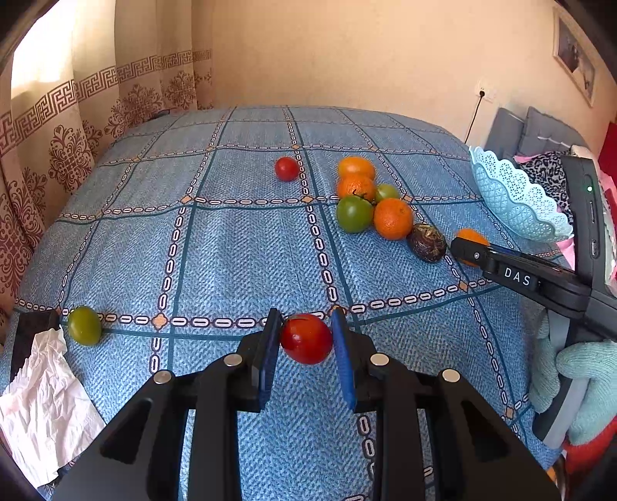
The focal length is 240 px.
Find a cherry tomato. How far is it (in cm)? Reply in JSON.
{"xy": [305, 336], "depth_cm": 10.5}
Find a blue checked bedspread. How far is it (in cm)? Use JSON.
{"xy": [183, 237], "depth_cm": 19.0}
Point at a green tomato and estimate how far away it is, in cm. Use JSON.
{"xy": [354, 211], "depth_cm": 19.9}
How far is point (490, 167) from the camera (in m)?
0.31
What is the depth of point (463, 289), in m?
0.18
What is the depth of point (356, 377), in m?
0.07
